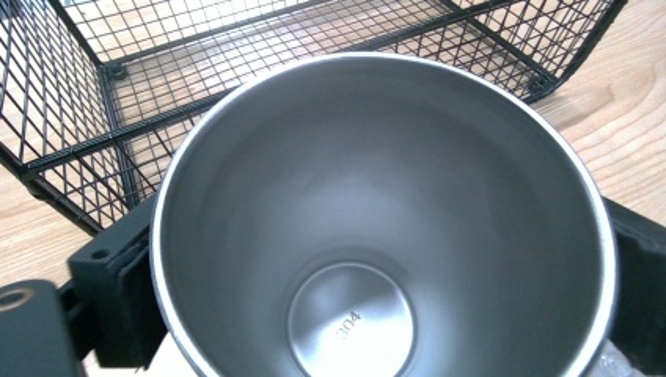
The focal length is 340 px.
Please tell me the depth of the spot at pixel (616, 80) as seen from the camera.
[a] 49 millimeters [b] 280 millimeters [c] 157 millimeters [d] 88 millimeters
b
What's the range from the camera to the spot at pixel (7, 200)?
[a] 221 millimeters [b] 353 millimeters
a
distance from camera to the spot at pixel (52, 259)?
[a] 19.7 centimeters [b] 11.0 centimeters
a
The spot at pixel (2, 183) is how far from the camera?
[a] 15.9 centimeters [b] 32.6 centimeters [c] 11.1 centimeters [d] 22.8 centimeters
d
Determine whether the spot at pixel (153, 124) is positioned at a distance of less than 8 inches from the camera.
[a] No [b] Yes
b
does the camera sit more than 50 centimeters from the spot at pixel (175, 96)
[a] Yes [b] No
b
